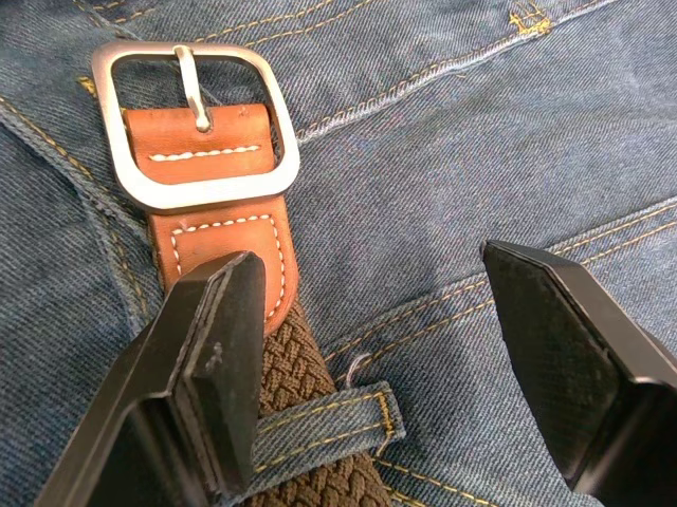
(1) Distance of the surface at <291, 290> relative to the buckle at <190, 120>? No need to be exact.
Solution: 0.05 m
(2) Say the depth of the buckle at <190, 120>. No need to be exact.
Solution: 0.10 m
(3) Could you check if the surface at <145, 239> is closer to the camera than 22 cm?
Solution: Yes
